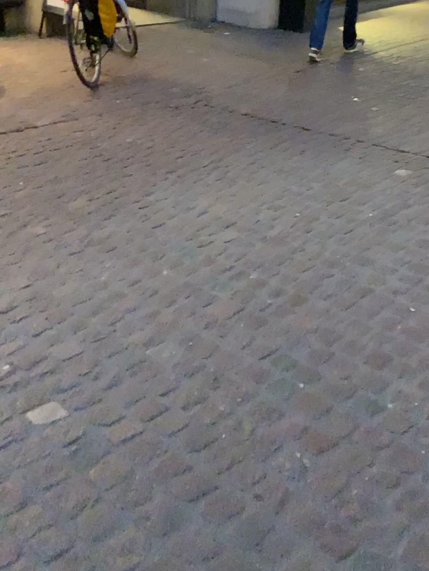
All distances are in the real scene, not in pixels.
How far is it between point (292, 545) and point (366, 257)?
1538 mm

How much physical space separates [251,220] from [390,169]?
41.8 inches

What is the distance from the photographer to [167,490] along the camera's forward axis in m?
1.75

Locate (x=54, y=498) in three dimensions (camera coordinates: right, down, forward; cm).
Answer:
(-37, 49, 174)

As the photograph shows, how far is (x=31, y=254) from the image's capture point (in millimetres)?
2990

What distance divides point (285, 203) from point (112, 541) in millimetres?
2137

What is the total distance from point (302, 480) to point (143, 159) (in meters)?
2.67

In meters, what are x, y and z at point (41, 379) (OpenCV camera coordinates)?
(-0.51, 0.27, 2.18)

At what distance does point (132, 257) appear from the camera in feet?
9.67

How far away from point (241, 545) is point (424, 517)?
423mm

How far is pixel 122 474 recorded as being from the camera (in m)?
1.81

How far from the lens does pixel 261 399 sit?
2.06 m

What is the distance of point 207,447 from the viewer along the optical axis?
74.3 inches

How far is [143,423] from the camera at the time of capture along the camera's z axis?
1982 mm

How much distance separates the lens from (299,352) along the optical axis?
228cm

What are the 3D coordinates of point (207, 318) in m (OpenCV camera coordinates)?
(-0.02, 0.11, 2.49)

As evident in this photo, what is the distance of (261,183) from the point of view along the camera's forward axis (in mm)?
3711

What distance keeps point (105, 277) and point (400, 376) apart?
120cm
